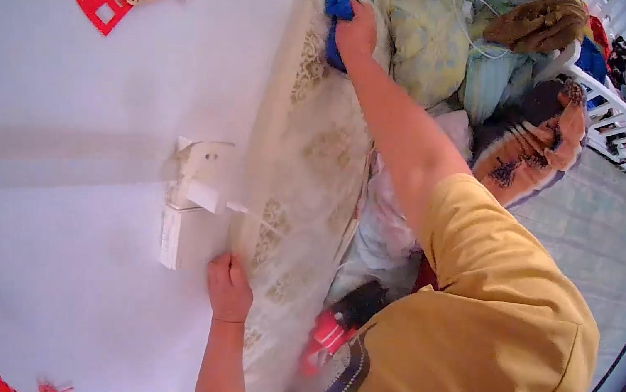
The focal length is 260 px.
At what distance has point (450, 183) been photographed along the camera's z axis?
0.808ft

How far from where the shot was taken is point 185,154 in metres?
0.273

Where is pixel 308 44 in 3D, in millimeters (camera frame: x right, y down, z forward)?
(-5, -256, 380)

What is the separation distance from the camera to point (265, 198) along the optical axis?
43.3 centimetres

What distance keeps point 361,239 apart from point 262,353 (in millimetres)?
510

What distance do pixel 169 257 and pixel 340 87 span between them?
427 mm

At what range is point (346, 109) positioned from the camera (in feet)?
1.678

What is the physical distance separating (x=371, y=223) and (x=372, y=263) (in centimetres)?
17.1

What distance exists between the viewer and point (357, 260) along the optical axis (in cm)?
92.6

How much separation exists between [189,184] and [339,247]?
0.609m

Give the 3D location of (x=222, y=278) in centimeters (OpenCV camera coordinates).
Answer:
(-14.9, 14.0, 39.2)

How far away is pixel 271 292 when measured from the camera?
547mm

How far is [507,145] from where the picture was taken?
0.517 m

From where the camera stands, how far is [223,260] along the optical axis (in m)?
0.396

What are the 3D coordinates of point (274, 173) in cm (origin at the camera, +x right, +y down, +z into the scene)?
(-6.5, -3.8, 42.8)

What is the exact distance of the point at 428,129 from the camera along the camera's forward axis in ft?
1.052
